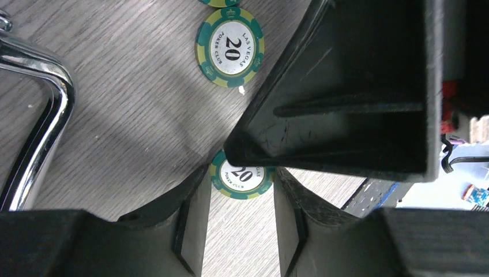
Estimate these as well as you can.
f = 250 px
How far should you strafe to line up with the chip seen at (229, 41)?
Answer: That's 0.4 cm to the left.
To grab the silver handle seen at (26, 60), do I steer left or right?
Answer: That's left.
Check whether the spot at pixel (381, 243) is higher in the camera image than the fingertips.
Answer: No.
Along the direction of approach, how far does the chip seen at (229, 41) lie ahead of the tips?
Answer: Roughly 3.7 cm.
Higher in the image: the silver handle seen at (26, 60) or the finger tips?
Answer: In the image, the silver handle seen at (26, 60) appears higher than the finger tips.
